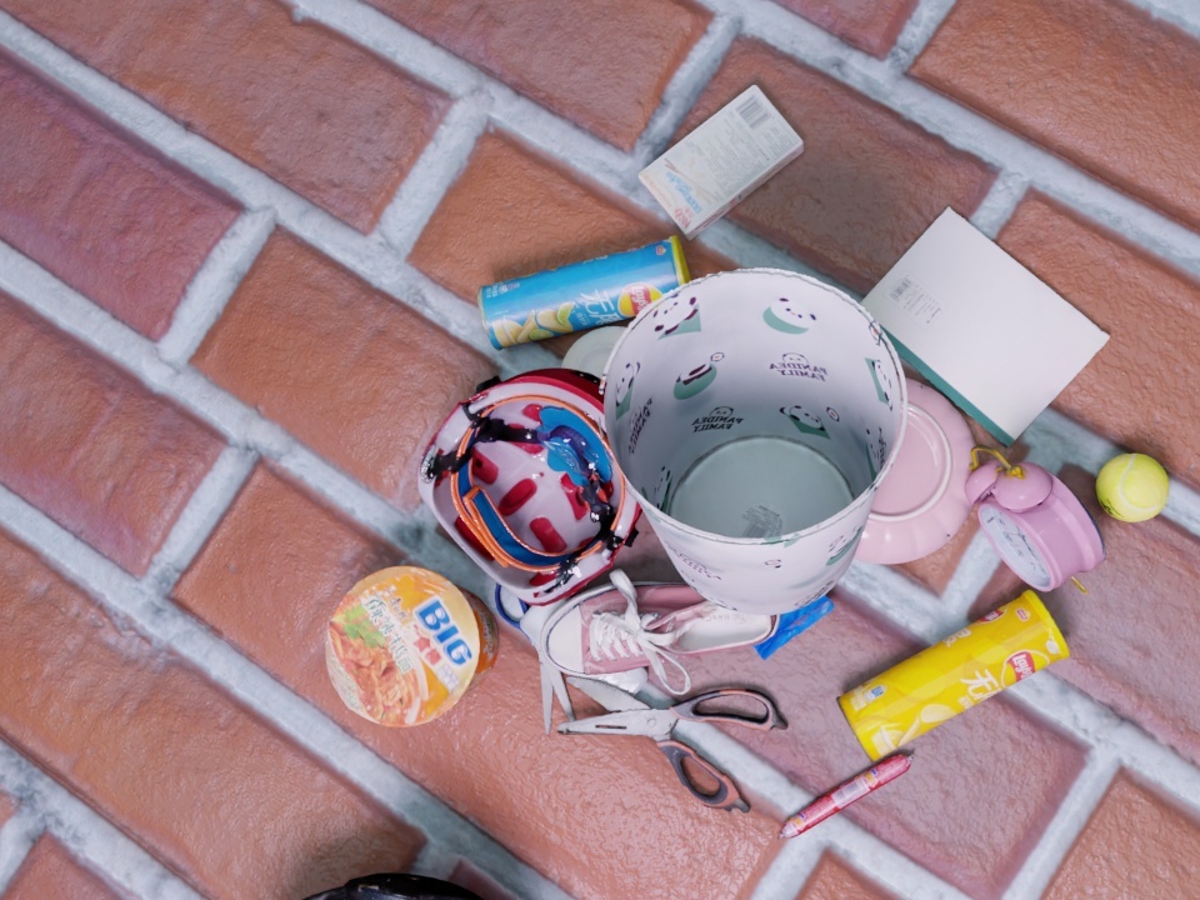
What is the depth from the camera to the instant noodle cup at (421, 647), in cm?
112.6
